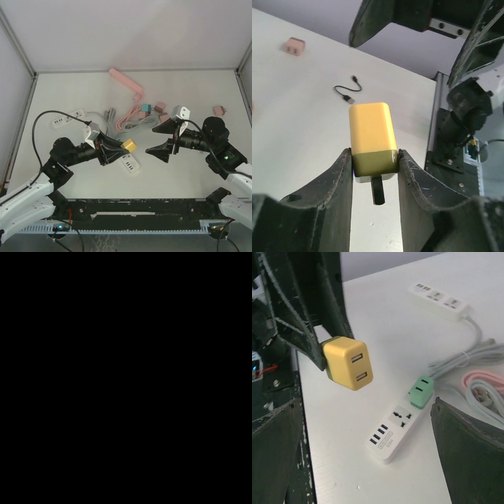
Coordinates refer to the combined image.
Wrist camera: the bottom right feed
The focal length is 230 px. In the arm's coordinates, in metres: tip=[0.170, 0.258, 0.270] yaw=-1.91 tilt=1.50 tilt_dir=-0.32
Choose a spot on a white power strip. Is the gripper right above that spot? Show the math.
White power strip: pixel (396, 429)
Spot straight below the gripper: (394, 480)
Error right in the picture ~ 0.010 m
Error up in the picture ~ 0.074 m
Picture right, in the arm's axes = (cos(yaw), sin(yaw)) = (cos(-1.91), sin(-1.91)) = (-0.333, -0.943)
Picture up, in the arm's axes = (-sin(yaw), cos(yaw)) = (0.943, -0.333)
Move = error right * picture right + error up * picture up = 0.010 * (-0.333, -0.943) + 0.074 * (0.943, -0.333) = (0.066, -0.034) m
New position = tip + move = (0.170, 0.258) + (0.066, -0.034) = (0.236, 0.224) m
Length of the move = sqrt(0.066**2 + (-0.034)**2) = 0.074 m
Lined up (within 0.02 m)? 0.074 >= 0.02, so no
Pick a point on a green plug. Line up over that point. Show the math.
Green plug: pixel (420, 390)
Spot straight below the gripper: (394, 480)
Error right in the picture ~ 0.055 m
Error up in the picture ~ 0.122 m
Picture right, in the arm's axes = (cos(yaw), sin(yaw)) = (cos(-1.91), sin(-1.91)) = (-0.333, -0.943)
Picture up, in the arm's axes = (-sin(yaw), cos(yaw)) = (0.943, -0.333)
Move = error right * picture right + error up * picture up = 0.055 * (-0.333, -0.943) + 0.122 * (0.943, -0.333) = (0.097, -0.092) m
New position = tip + move = (0.170, 0.258) + (0.097, -0.092) = (0.267, 0.166) m
Length of the move = sqrt(0.097**2 + (-0.092)**2) = 0.134 m
Lined up already (within 0.02 m)? 0.134 >= 0.02, so no
